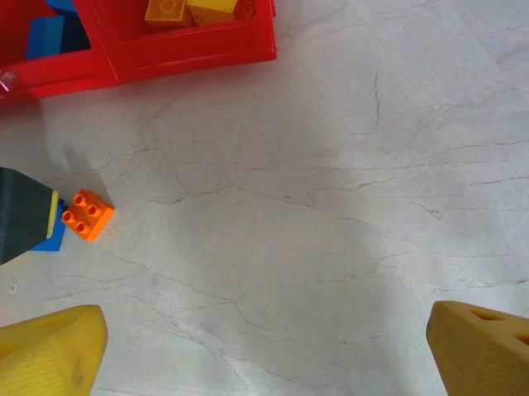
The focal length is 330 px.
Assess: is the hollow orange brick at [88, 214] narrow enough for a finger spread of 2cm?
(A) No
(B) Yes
(A)
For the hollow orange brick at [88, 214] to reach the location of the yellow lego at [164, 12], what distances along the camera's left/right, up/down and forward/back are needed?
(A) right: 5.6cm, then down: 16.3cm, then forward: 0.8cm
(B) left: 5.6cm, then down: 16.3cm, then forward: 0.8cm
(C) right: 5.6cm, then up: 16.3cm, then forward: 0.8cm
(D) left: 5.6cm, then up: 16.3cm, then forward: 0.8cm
(C)
